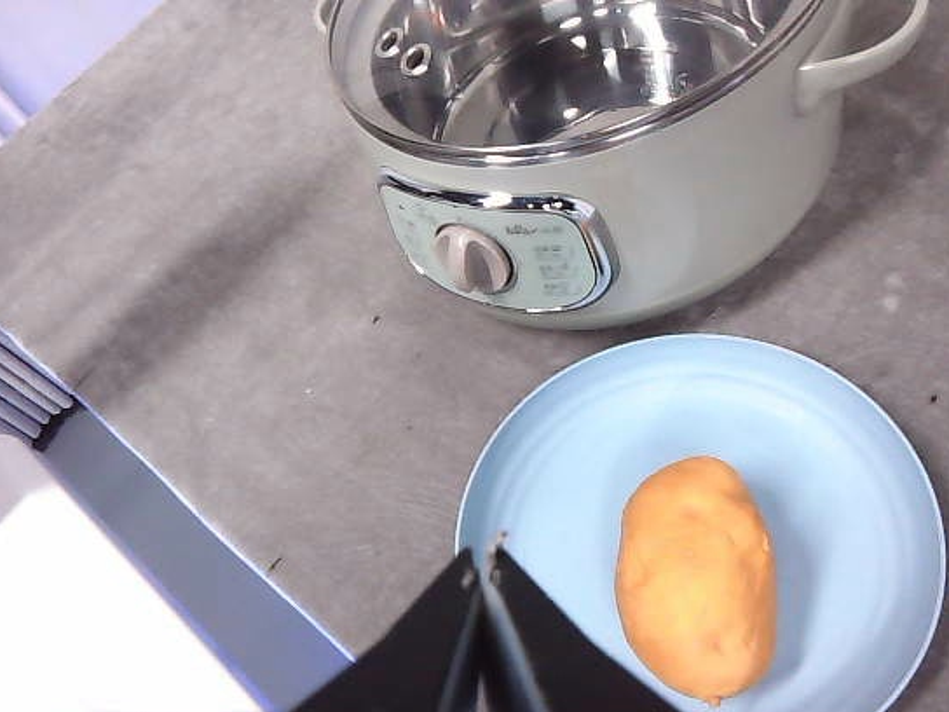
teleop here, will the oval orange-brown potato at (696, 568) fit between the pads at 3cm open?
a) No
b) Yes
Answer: a) No
